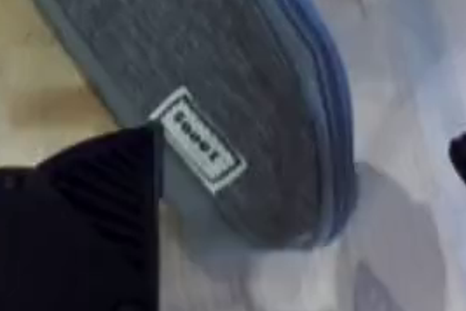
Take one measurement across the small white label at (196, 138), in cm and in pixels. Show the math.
Physical span ≈ 3.9 cm
Opposite edges: (165, 99), (231, 182)
Apparent span = √((231 − 165)² + (182 − 99)²) = 106 px
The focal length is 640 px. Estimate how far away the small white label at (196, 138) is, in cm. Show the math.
Depth = focal length × physical span ÷ apparent span = 640 × 3.9 ÷ 106 = 23.5 cm
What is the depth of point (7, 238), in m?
0.137
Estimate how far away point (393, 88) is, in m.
0.293
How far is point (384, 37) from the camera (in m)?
0.300
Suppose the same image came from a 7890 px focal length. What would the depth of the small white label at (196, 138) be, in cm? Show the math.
Depth = focal length × physical span ÷ apparent span = 7890 × 3.9 ÷ 106 = 290.3 cm
